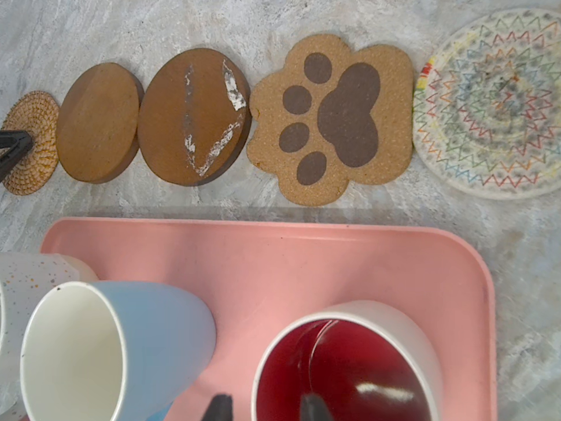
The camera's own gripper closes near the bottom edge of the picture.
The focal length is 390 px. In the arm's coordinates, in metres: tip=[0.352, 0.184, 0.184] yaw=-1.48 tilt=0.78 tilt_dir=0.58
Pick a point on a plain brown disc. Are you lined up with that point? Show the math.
Plain brown disc: at (100, 121)
Spot straight below the gripper: (387, 336)
Offset right in the image ≈ -0.257 m
Offset up in the image ≈ 0.173 m
Image right, in the arm's axes = (cos(yaw), sin(yaw)) = (cos(-1.48), sin(-1.48)) = (0.091, -0.996)
Image up, in the arm's axes = (-sin(yaw), cos(yaw)) = (0.996, 0.091)
Move = offset right × image right + offset up × image up = -0.257 × (0.091, -0.996) + 0.173 × (0.996, 0.091) = (0.149, 0.272) m
Target = tip + move = (0.352, 0.184) + (0.149, 0.272) = (0.501, 0.456) m
Distance to move = √(0.149² + 0.272²) = 0.310 m
Lined up (within 0.02 m)? 0.310 ≥ 0.02, so no
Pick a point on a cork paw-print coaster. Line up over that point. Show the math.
Cork paw-print coaster: at (331, 117)
Spot straight below the gripper: (387, 336)
Offset right in the image ≈ -0.030 m
Offset up in the image ≈ 0.140 m
Image right, in the arm's axes = (cos(yaw), sin(yaw)) = (cos(-1.48), sin(-1.48)) = (0.091, -0.996)
Image up, in the arm's axes = (-sin(yaw), cos(yaw)) = (0.996, 0.091)
Move = offset right × image right + offset up × image up = -0.030 × (0.091, -0.996) + 0.140 × (0.996, 0.091) = (0.137, 0.043) m
Target = tip + move = (0.352, 0.184) + (0.137, 0.043) = (0.489, 0.227) m
Distance to move = √(0.137² + 0.043²) = 0.144 m
Lined up already (within 0.02 m)? 0.144 ≥ 0.02, so no
